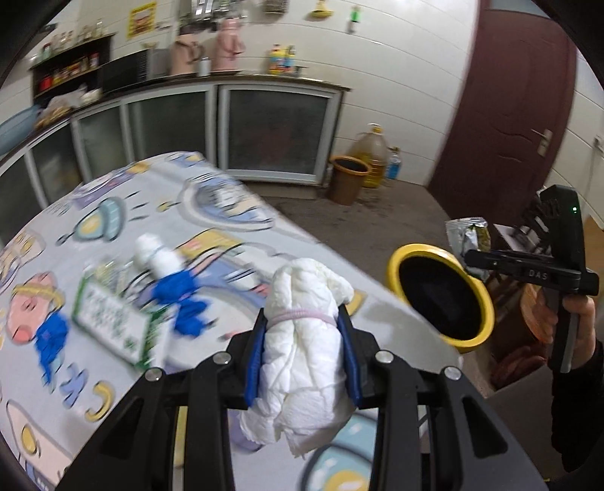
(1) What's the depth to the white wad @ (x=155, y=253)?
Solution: 10 inches
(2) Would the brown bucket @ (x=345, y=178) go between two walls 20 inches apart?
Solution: yes
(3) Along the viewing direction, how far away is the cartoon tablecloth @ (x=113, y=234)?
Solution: 12 inches
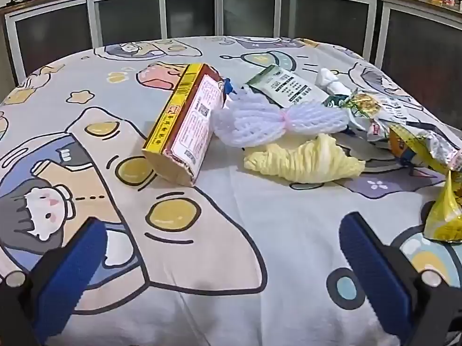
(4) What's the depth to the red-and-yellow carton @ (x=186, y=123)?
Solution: 10 inches
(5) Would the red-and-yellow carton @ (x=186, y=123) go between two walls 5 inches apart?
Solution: yes
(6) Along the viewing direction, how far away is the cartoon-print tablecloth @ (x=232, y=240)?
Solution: 8 inches
